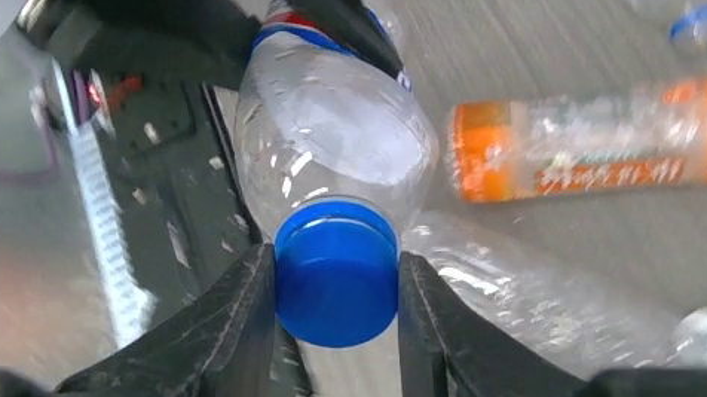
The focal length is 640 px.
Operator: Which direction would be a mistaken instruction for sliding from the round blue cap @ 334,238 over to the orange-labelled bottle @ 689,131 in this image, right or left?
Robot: left
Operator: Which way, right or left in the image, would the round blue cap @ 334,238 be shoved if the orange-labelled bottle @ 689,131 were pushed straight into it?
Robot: left
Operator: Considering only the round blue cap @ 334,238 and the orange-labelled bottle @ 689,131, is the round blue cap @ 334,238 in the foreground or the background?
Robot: the foreground
